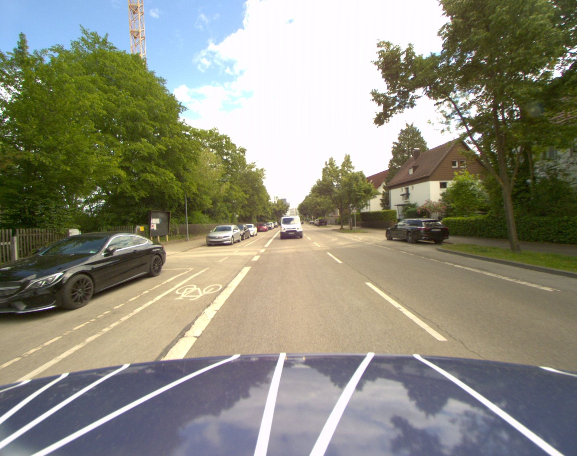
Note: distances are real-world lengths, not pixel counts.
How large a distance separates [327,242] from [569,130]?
483 inches

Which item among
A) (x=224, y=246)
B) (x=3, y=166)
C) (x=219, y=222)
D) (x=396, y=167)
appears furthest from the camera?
(x=396, y=167)

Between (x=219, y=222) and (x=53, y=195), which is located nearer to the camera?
(x=53, y=195)

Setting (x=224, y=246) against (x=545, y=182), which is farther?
(x=224, y=246)

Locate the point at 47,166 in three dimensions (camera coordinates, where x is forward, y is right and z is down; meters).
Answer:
(8.25, -7.80, -1.98)

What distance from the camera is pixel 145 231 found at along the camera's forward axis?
16023 mm

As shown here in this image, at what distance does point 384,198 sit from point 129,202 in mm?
41734

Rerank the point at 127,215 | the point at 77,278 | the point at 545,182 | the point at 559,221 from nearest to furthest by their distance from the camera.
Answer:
the point at 77,278 < the point at 559,221 < the point at 545,182 < the point at 127,215

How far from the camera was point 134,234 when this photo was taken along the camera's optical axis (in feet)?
49.3

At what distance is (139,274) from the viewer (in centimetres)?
701

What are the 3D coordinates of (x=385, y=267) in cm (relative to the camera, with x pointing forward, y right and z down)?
(855, 316, 128)

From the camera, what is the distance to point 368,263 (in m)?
9.41

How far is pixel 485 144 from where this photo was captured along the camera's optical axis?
11595mm

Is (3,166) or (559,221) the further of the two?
(559,221)

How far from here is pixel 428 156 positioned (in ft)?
119

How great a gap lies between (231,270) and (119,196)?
13.0 m

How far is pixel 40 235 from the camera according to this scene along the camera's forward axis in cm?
930

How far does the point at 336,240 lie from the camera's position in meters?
19.3

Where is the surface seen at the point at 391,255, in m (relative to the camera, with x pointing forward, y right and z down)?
(11.04, 4.31, 1.17)

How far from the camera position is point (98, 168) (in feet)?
34.4

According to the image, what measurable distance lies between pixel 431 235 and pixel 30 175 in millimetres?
17739

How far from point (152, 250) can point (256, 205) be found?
152 ft

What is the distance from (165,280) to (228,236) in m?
10.3
